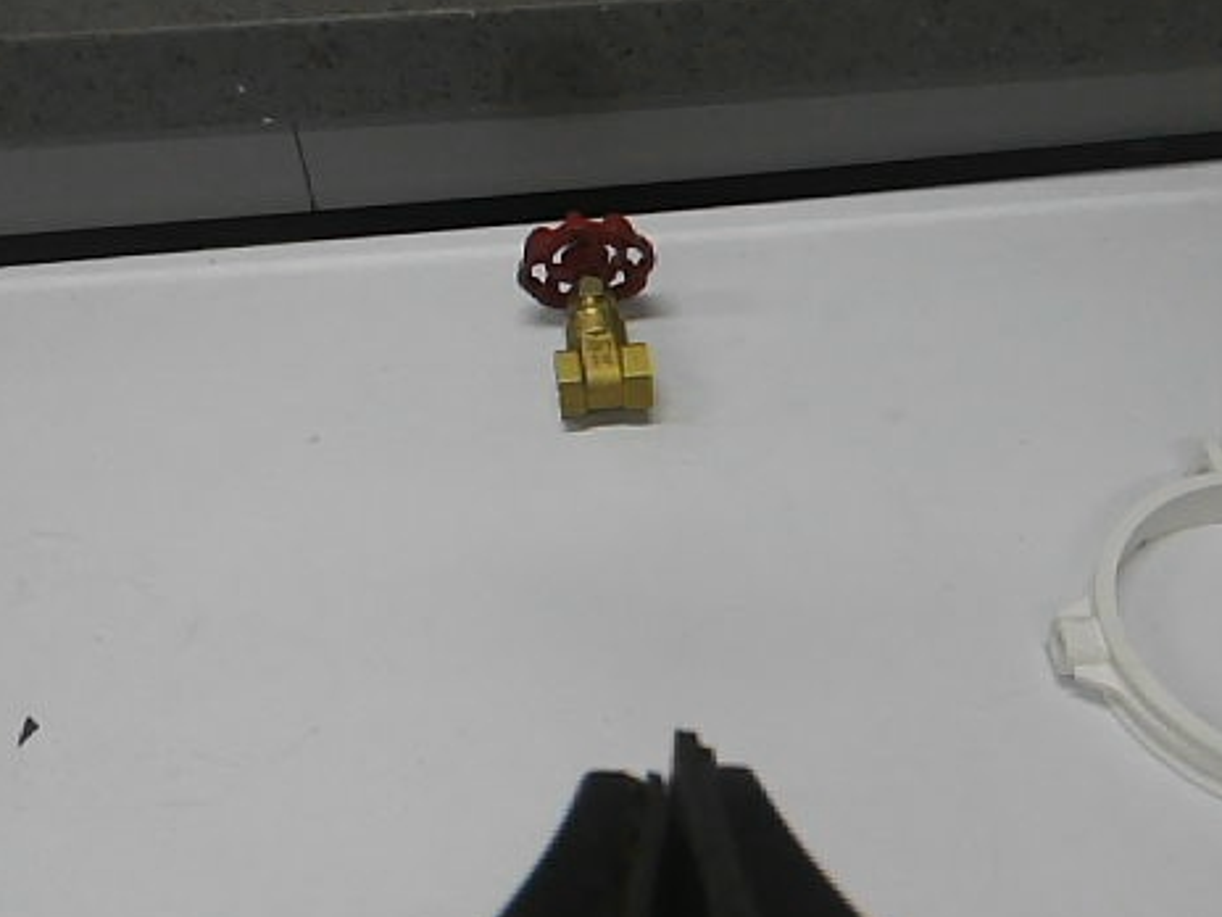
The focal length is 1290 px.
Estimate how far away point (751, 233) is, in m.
0.54
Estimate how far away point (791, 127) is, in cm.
53.5
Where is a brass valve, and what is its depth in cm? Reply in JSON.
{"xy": [604, 372], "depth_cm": 46.0}
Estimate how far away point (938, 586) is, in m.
0.42
